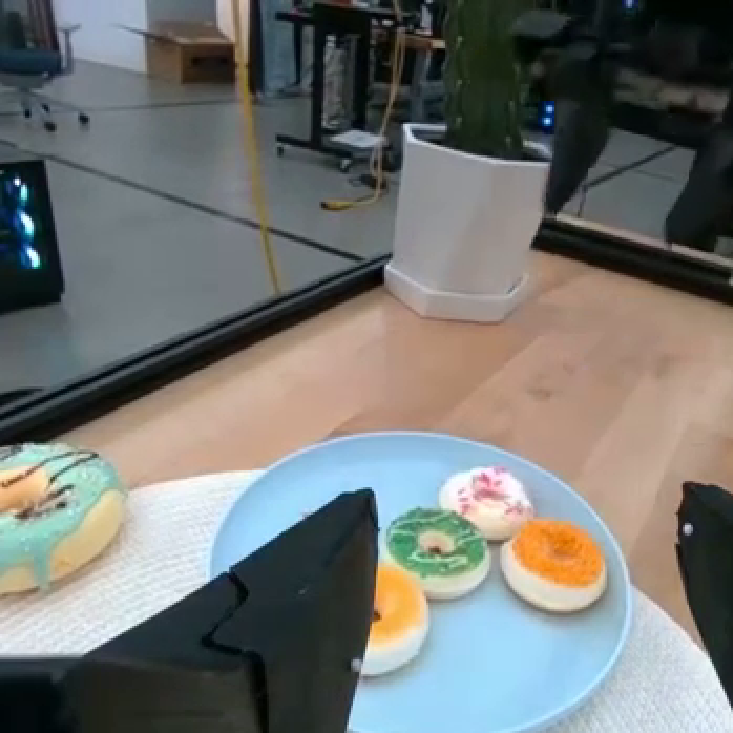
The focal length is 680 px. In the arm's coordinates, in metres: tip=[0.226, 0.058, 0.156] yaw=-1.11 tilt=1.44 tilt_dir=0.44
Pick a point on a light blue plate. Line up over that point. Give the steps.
Light blue plate: pixel (511, 664)
Spot straight below the gripper: below the picture
Error right in the picture ≈ 0.038 m
Error up in the picture ≈ 0.110 m
Picture right, in the arm's axes = (cos(yaw), sin(yaw)) = (cos(-1.11), sin(-1.11)) = (0.445, -0.896)
Picture up, in the arm's axes = (-sin(yaw), cos(yaw)) = (0.896, 0.445)
Move = error right × picture right + error up × picture up = 0.038 × (0.445, -0.896) + 0.110 × (0.896, 0.445) = (0.115, 0.015) m
New position = tip + move = (0.226, 0.058) + (0.115, 0.015) = (0.341, 0.073) m
Length of the move = √(0.115² + 0.015²) = 0.116 m
Lined up already (within 0.02 m)? 0.116 ≥ 0.02, so no
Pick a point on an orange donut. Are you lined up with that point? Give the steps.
Orange donut: pixel (553, 566)
Spot straight below the gripper: below the picture
Error right in the picture ≈ 0.055 m
Error up in the picture ≈ 0.148 m
Picture right, in the arm's axes = (cos(yaw), sin(yaw)) = (cos(-1.11), sin(-1.11)) = (0.445, -0.896)
Picture up, in the arm's axes = (-sin(yaw), cos(yaw)) = (0.896, 0.445)
Move = error right × picture right + error up × picture up = 0.055 × (0.445, -0.896) + 0.148 × (0.896, 0.445) = (0.157, 0.017) m
New position = tip + move = (0.226, 0.058) + (0.157, 0.017) = (0.383, 0.075) m
Length of the move = √(0.157² + 0.017²) = 0.158 m
Lined up (within 0.02 m)? 0.158 ≥ 0.02, so no
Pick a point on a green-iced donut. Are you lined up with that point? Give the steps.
Green-iced donut: pixel (437, 549)
Spot straight below the gripper: below the picture
Error right in the picture ≈ 0.003 m
Error up in the picture ≈ 0.157 m
Picture right, in the arm's axes = (cos(yaw), sin(yaw)) = (cos(-1.11), sin(-1.11)) = (0.445, -0.896)
Picture up, in the arm's axes = (-sin(yaw), cos(yaw)) = (0.896, 0.445)
Move = error right × picture right + error up × picture up = 0.003 × (0.445, -0.896) + 0.157 × (0.896, 0.445) = (0.142, 0.067) m
New position = tip + move = (0.226, 0.058) + (0.142, 0.067) = (0.368, 0.125) m
Length of the move = √(0.142² + 0.067²) = 0.157 m
Lined up (within 0.02 m)? 0.157 ≥ 0.02, so no
